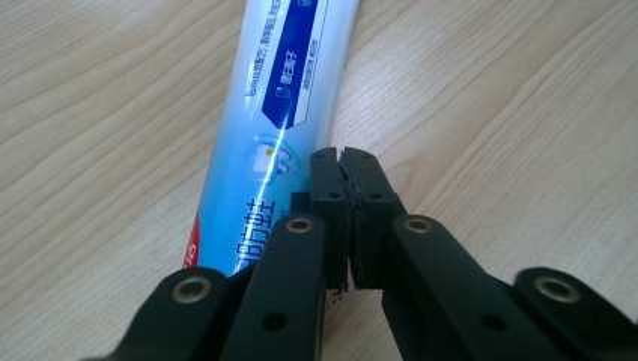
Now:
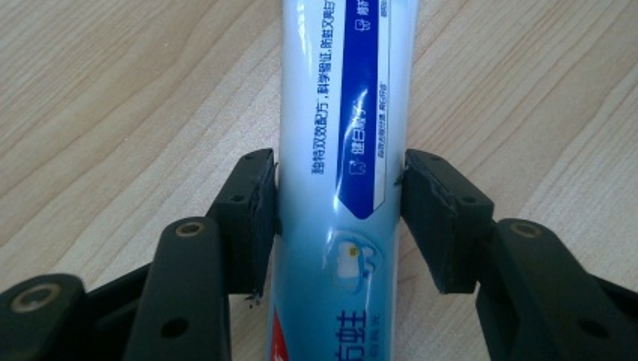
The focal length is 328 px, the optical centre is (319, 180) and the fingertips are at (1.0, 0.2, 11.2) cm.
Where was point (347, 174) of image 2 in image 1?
[273, 95]
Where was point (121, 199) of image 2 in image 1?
[85, 135]
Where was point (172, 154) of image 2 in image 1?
[139, 102]
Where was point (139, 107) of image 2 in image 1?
[118, 65]
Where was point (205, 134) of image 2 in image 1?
[172, 90]
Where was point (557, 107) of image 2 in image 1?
[477, 93]
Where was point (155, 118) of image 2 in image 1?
[131, 74]
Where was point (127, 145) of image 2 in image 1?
[101, 93]
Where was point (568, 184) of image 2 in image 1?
[488, 154]
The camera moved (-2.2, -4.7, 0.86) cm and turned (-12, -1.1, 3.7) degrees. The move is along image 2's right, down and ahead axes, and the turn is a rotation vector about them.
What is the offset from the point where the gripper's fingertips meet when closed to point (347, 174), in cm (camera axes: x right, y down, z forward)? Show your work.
Same point in image 1: (273, 95)
Lens distortion: small
Without the rotation = (273, 95) rotated by (12, 1.1, -3.7) degrees = (268, 20)
Parallax in y = 20 - 174 = -154 px
Pixels from centre = 20 - 180 = -160 px
Depth = (focal length * move down - pixels from centre * move ahead) / parallax = (328 * (-4.7) - (-160) * 0.86) / (-154) = (-1541.6 - (-137.6)) / (-154) = -1404 / (-154) = 9.1 cm
Right of the camera = (x - centre x) * depth / focal length = (347 - 319) * 9.1 / 328 = 0.8 cm
Down from the camera = (y - centre y) * depth / focal length = (174 - 180) * 9.1 / 328 = -0.2 cm
Offset = (right, down, depth) - fingertips = (0.8, -0.2, 9.1) - (1.0, 0.2, 11.2) = (-0.2, -0.4, -2.1) cm
Would the fingertips close on that exact spot? yes
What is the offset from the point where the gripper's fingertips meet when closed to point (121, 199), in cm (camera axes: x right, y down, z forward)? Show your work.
Same point in image 1: (85, 135)
Lens distortion: small
Without the rotation = (85, 135) rotated by (12, 1.1, -3.7) degrees = (79, 79)
Parallax in y = 79 - 199 = -120 px
Pixels from centre = 79 - 180 = -101 px
Depth = (focal length * move down - pixels from centre * move ahead) / parallax = (328 * (-4.7) - (-101) * 0.86) / (-120) = (-1541.6 - (-86.86)) / (-120) = -1454.74 / (-120) = 12.1 cm
Right of the camera = (x - centre x) * depth / focal length = (121 - 319) * 12.1 / 328 = -7.3 cm
Down from the camera = (y - centre y) * depth / focal length = (199 - 180) * 12.1 / 328 = 0.7 cm
Offset = (right, down, depth) - fingertips = (-7.3, 0.7, 12.1) - (1.0, 0.2, 11.2) = (-8.3, 0.5, 0.9) cm
Would the fingertips close on that exact spot? no
